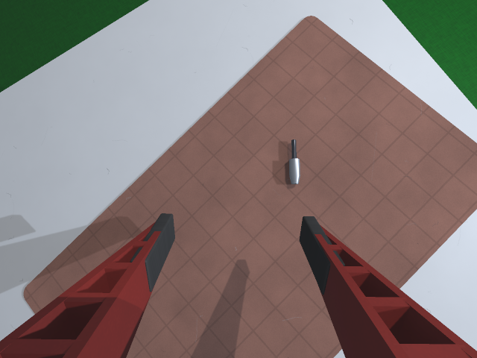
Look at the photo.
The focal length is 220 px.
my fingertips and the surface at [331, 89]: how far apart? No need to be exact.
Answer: 16 cm.
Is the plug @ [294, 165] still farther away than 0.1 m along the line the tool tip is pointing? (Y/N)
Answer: N.
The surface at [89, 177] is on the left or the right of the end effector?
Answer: Left.
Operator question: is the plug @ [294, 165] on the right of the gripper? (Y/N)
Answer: Y.
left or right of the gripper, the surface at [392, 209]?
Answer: Right.
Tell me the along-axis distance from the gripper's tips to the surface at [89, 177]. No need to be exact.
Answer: 9 cm.
